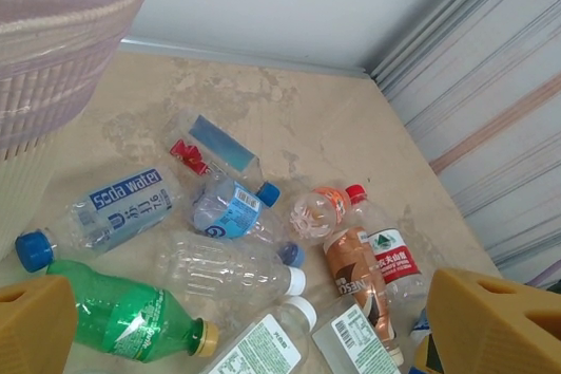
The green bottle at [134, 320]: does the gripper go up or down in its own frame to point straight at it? down
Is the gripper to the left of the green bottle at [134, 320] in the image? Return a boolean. false
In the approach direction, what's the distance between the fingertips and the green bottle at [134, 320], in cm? 16 cm
